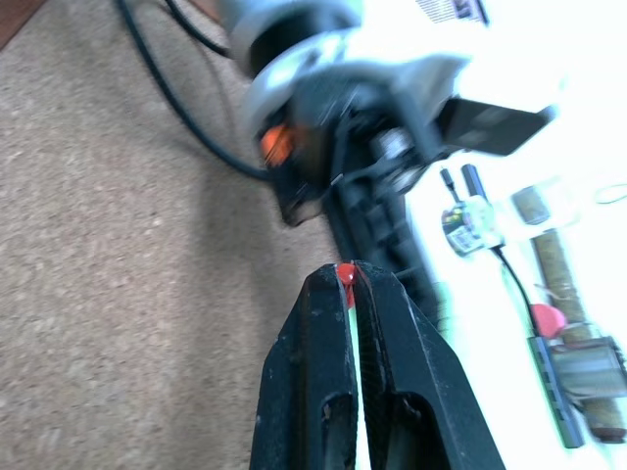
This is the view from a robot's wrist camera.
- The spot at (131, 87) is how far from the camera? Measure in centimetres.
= 18.4
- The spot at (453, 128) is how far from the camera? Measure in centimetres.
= 14.8
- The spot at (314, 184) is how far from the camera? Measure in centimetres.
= 11.9
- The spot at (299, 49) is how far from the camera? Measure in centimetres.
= 12.1
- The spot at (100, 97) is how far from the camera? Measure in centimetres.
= 17.0
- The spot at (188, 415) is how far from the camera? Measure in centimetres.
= 14.4
